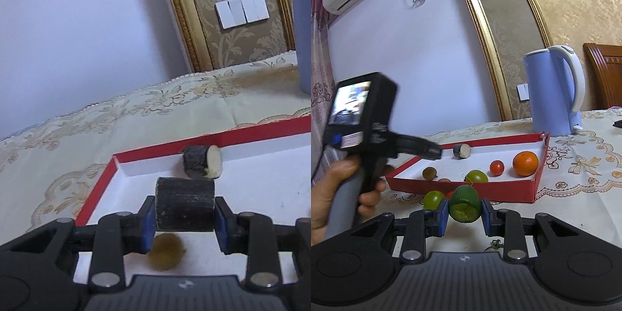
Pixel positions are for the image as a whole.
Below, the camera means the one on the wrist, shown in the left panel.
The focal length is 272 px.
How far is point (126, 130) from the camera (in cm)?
46.3
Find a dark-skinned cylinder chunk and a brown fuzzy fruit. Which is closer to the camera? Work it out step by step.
Dark-skinned cylinder chunk: pixel (185, 201), depth ≈ 13.7 cm
Brown fuzzy fruit: pixel (166, 251), depth ≈ 19.4 cm
Depths: 13.7 < 19.4
Answer: dark-skinned cylinder chunk
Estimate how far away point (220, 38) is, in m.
0.84
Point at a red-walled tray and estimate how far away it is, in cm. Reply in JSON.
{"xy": [284, 128], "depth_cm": 27.8}
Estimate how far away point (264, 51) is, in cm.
88.2
